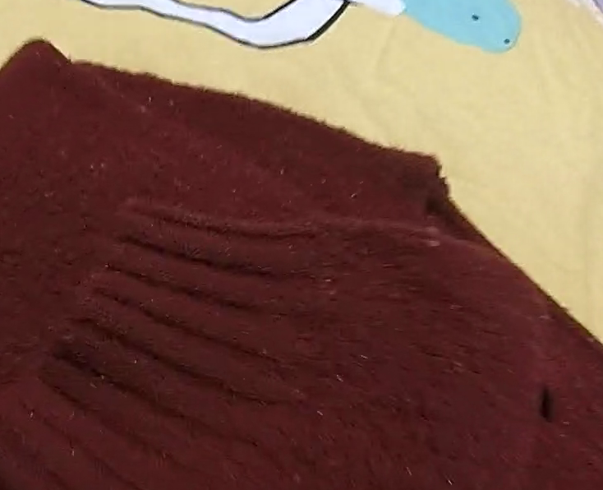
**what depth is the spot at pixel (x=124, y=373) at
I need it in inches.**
Looks like 5.2 in.

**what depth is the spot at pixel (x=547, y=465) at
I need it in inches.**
Looks like 6.3 in.

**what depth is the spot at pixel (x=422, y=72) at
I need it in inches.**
Looks like 12.3 in.

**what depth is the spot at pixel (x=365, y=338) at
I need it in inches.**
Looks like 6.0 in.

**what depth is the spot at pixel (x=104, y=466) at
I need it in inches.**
Looks like 4.5 in.

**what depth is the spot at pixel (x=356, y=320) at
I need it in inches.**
Looks like 6.1 in.

